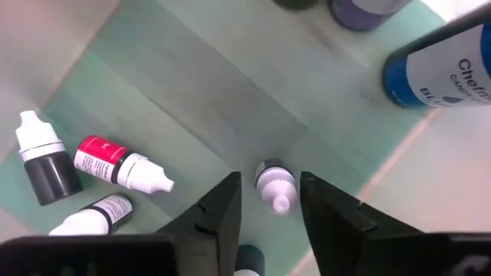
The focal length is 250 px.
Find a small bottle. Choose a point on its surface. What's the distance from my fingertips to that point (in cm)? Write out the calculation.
Where the fingertips would meet: pixel (272, 181), depth ≈ 10.9 cm
Small bottle: pixel (104, 159), depth ≈ 12.0 cm
Ahead = object depth - fingertip depth = 12.0 - 10.9 = 1.1 cm
Right of the fingertips ≈ -8.0 cm
Down from the fingertips ≈ -0.8 cm
Distance = √(ahead² + right² + down²) = √(1.1² + (-8.0)² + (-0.8)²) = 8.1 cm
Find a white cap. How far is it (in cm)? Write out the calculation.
Location: (277, 188)
Edge pixels: (261, 198), (294, 183)
Apparent size = √((294 - 261)² + (198 - 183)²) = 36 px
Actual size ≈ 1.4 cm
Depth = focal length × actual size / apparent size = 250 × 1.4 / 36 = 9.7 cm
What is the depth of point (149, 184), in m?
0.124
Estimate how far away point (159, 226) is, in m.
0.141
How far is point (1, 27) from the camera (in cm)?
13.7
